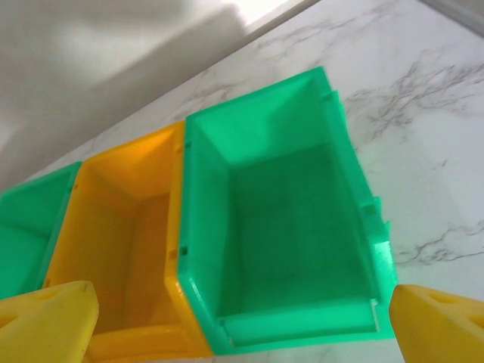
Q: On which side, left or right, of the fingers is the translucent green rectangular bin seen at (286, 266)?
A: right
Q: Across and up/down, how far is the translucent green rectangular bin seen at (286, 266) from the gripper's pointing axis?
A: right: 0.033 metres and down: 0.087 metres
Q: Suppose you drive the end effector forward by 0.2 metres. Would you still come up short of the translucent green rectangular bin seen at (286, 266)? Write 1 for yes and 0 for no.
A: 0
